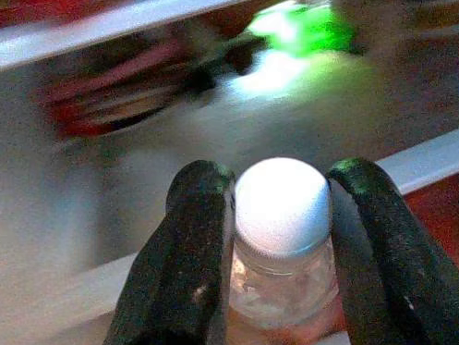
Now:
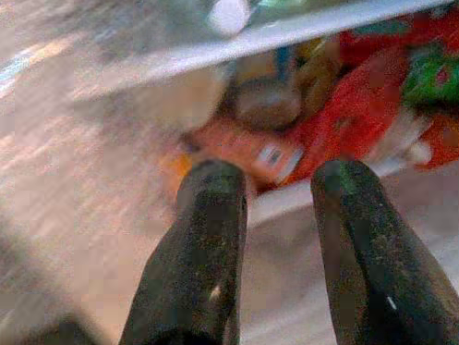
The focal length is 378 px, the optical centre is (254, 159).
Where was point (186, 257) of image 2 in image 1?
on the gripper
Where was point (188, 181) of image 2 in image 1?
on the gripper
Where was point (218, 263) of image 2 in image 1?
on the gripper
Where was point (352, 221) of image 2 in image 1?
on the gripper
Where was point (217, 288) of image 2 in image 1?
on the gripper
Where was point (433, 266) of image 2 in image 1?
on the gripper
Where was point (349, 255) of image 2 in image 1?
on the gripper
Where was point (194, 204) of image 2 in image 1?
on the gripper
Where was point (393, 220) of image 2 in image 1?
on the gripper
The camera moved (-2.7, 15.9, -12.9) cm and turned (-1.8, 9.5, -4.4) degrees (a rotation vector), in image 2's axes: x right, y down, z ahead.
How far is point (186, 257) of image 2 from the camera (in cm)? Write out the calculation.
Same point in image 1: it moves with the camera, so can't triangulate
Estimated depth ≈ 6.3 cm
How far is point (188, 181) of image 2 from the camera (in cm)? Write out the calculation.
Same point in image 1: it moves with the camera, so can't triangulate
Estimated depth ≈ 8.9 cm
